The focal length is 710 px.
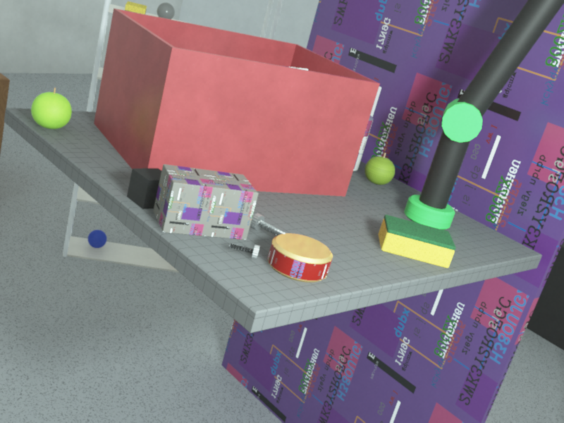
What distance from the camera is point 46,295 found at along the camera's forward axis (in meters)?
2.18

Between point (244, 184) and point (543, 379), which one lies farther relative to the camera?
point (543, 379)

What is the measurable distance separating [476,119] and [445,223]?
0.20 m

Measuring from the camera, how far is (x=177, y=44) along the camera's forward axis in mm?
1362

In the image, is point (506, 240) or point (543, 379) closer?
point (506, 240)

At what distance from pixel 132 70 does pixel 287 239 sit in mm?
436

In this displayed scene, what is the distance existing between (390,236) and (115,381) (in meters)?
1.06

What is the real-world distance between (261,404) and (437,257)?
994 mm

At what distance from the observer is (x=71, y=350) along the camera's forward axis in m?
1.95

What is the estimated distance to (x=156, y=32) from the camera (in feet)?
4.37

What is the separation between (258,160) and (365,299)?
350 millimetres

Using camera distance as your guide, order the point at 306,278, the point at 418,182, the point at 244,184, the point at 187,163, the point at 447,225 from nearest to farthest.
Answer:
the point at 306,278 < the point at 244,184 < the point at 187,163 < the point at 447,225 < the point at 418,182

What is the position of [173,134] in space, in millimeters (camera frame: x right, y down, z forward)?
(-170, -121, 1111)

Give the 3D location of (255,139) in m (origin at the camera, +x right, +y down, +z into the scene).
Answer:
(-0.044, -0.120, 1.188)

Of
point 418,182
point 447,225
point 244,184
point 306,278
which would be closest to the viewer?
point 306,278

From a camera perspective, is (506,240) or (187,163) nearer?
(187,163)

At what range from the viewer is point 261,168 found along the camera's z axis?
3.997 ft

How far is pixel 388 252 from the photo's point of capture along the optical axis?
1.12 meters

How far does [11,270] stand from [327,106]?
56.98 inches

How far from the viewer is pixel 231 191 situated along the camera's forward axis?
0.98 metres

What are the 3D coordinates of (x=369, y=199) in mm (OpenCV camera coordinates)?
(169, -24, 1362)

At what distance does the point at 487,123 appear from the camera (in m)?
1.41

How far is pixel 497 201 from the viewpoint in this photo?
4.597ft
